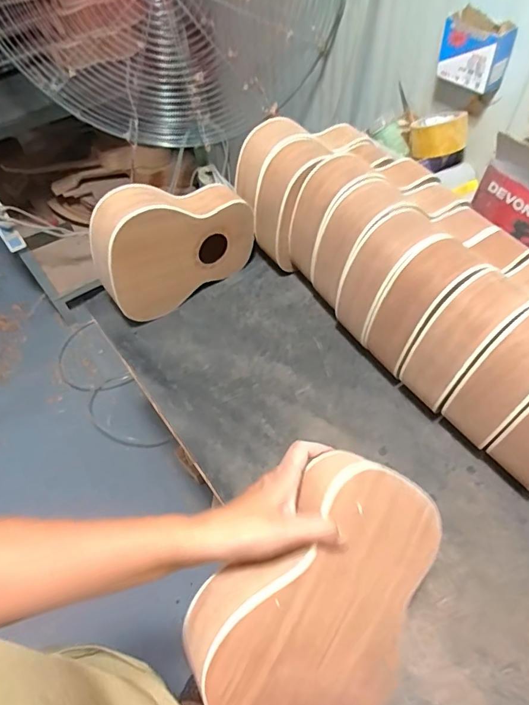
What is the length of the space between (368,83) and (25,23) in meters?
0.86

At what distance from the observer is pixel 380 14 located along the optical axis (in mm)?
950

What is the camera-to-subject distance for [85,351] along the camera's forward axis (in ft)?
5.83

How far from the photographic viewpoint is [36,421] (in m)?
1.62

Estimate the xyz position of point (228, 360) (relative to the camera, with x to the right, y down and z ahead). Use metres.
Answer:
(-0.061, 0.017, 0.736)

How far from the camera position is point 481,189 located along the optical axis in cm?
79.8

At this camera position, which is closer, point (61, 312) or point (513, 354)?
point (513, 354)

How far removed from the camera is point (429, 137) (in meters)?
0.85

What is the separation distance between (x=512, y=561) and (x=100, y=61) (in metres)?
1.30

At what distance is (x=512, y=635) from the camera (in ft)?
1.62

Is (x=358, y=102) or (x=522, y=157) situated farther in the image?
(x=358, y=102)

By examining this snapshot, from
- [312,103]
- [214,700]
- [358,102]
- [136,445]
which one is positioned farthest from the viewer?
[136,445]

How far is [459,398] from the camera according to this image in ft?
1.85

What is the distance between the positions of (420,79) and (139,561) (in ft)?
3.34

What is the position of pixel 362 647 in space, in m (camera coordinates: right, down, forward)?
(0.091, 0.276, 0.389)

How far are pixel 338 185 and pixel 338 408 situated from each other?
327mm

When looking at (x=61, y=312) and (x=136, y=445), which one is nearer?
(x=136, y=445)

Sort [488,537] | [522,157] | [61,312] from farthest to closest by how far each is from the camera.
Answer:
[61,312]
[522,157]
[488,537]

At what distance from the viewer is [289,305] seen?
0.79 m

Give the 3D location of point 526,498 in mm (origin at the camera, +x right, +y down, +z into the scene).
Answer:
(355, 200, 577)

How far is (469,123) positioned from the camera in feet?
2.89

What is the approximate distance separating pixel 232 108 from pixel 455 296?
0.96 m

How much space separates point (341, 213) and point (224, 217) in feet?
0.66
